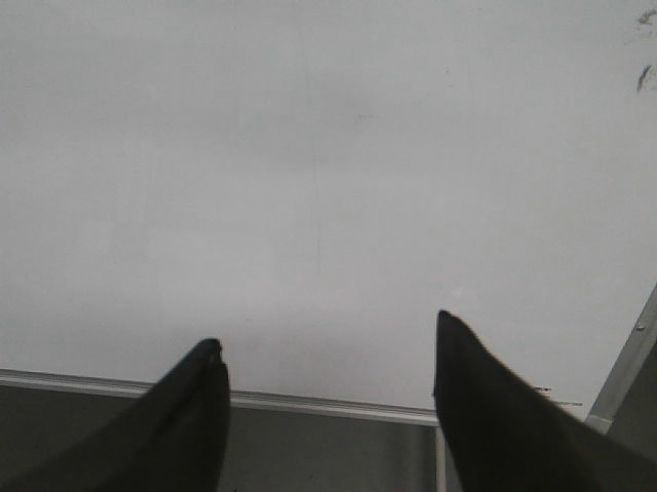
Prompt: Calculate the distance from the surface at (458,452) to the surface at (268,144). In cm, please. Reply in plain English.
Response: Roughly 24.2 cm in a straight line.

Prompt: Is the surface at (530,323) further back in the scene than the surface at (268,144)?
Response: Yep

Prompt: Find the depth of the surface at (458,452). In cm, please. Reply in plain English.
Response: Roughly 10.1 cm.

Prompt: Looking at this photo, is the surface at (373,462) or the surface at (120,168) farther from where the picture was taken? Reply in plain English.
Response: The surface at (373,462) is farther.

Prompt: What's the length of the vector from the surface at (120,168) to the surface at (530,323)? In cm, please. Reply in plain English.
Response: I get 30.5 cm.

